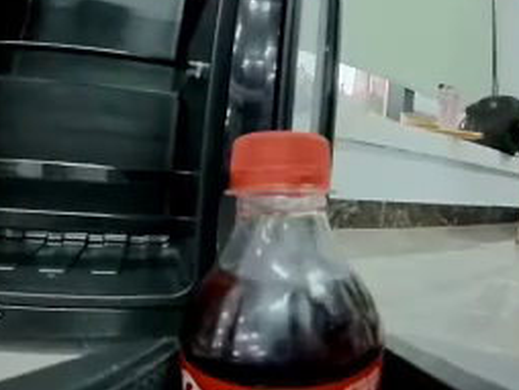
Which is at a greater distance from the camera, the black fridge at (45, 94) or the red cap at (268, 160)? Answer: black fridge
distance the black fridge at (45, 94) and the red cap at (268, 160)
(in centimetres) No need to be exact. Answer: 41
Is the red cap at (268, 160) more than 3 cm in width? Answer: no
